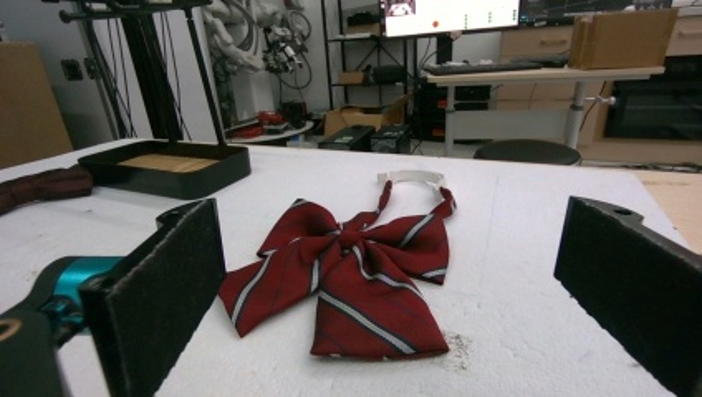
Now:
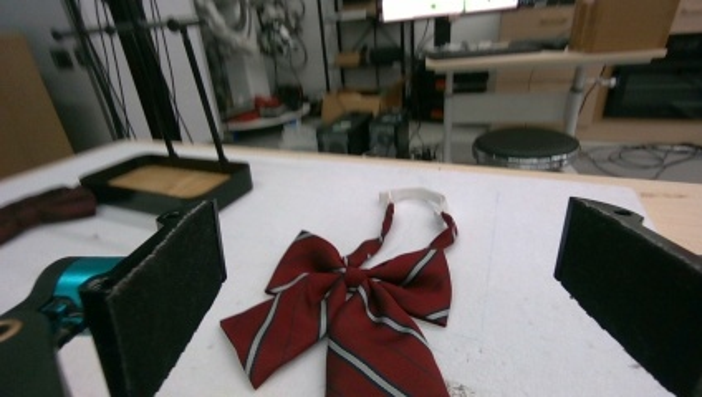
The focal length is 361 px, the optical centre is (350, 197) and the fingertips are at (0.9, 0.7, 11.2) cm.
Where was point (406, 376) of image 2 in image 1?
[401, 323]
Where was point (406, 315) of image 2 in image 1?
[402, 273]
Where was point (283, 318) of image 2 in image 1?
[273, 276]
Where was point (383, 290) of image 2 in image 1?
[378, 250]
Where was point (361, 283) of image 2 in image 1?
[356, 244]
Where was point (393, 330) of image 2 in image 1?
[387, 285]
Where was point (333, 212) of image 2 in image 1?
[331, 190]
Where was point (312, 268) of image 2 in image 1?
[306, 232]
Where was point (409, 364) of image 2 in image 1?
[404, 313]
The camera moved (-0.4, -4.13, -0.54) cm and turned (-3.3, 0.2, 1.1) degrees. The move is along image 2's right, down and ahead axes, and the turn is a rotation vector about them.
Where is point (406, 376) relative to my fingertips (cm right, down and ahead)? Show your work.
Same point in image 1: (401, 323)
Lens distortion: small
With the camera's turn undone = (401, 323) rotated by (3.3, -0.2, -1.1) degrees = (401, 299)
Shift in y = 299 - 376 = -77 px
Pixels from centre = 299 - 197 = 102 px
Depth = (focal length * move down - pixels from centre * move ahead) / shift = (361 * (-4.13) - 102 * (-0.54)) / (-77) = (-1490.93 - (-55.08)) / (-77) = -1435.85 / (-77) = 18.6 cm
Right of the camera = (x - centre x) * depth / focal length = (406 - 350) * 18.6 / 361 = 2.9 cm
Down from the camera = (y - centre y) * depth / focal length = (376 - 197) * 18.6 / 361 = 9.2 cm
From the fingertips = (right, down, depth) - fingertips = (2.9, 9.2, 18.6) - (0.9, 0.7, 11.2) = (2.0, 8.5, 7.4) cm
Would closing now pinch that exact spot? no
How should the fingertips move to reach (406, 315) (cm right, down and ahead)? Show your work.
Same point in image 1: (402, 273)
Lens distortion: small
With the camera's turn undone = (402, 273) rotated by (3.3, -0.2, -1.1) degrees = (401, 251)
Shift in y = 251 - 315 = -64 px
Pixels from centre = 251 - 197 = 54 px
Depth = (focal length * move down - pixels from centre * move ahead) / shift = (361 * (-4.13) - 54 * (-0.54)) / (-64) = (-1490.93 - (-29.16)) / (-64) = -1461.77 / (-64) = 22.8 cm
Right of the camera = (x - centre x) * depth / focal length = (406 - 350) * 22.8 / 361 = 3.5 cm
Down from the camera = (y - centre y) * depth / focal length = (315 - 197) * 22.8 / 361 = 7.5 cm
From the fingertips = (right, down, depth) - fingertips = (3.5, 7.5, 22.8) - (0.9, 0.7, 11.2) = (2.6, 6.8, 11.6) cm
Would closing now pinch that exact spot? no
